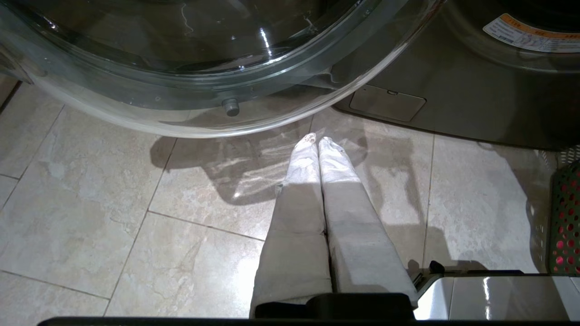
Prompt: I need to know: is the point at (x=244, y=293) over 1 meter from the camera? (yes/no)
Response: no

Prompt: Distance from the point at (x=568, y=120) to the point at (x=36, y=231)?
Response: 1.247 meters

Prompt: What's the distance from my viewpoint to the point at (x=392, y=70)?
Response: 0.614 meters

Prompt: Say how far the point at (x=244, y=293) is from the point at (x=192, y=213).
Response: 0.221 meters

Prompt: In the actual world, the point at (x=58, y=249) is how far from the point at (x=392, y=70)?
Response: 0.845 meters

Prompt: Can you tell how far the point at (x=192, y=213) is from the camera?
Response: 0.702 meters

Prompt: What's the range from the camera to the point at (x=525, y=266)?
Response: 0.683 meters

